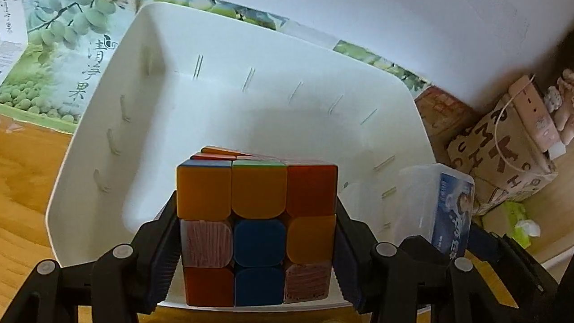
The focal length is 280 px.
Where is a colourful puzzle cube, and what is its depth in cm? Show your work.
Pixel: (202, 181)
Opposite edges: (202, 220), (204, 160)
Size in pixels = sqrt((204 - 202)**2 + (220 - 160)**2) = 60 px
Physical size ~ 1.9 cm
Distance from the camera = focal length * physical size / size in pixels = 280 * 1.9 / 60 = 8.9 cm
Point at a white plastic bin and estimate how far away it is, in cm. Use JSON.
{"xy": [189, 80], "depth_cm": 30.4}
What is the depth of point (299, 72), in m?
0.302
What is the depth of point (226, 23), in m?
0.255
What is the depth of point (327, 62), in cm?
29.0
